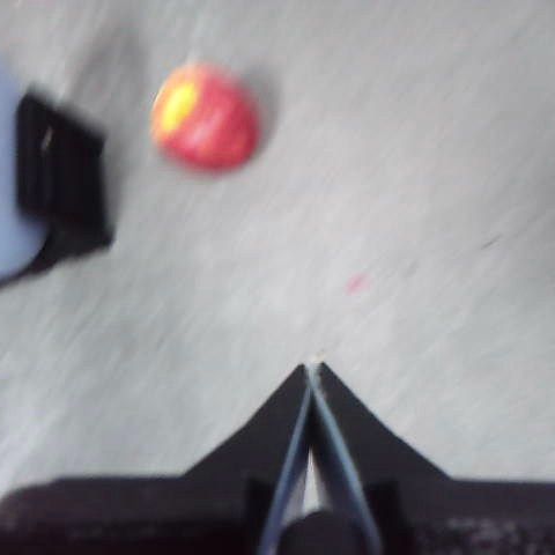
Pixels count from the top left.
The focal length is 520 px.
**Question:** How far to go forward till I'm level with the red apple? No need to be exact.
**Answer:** 0.26 metres

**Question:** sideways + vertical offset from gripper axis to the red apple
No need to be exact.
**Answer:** Left 0.07 metres, up 0.05 metres

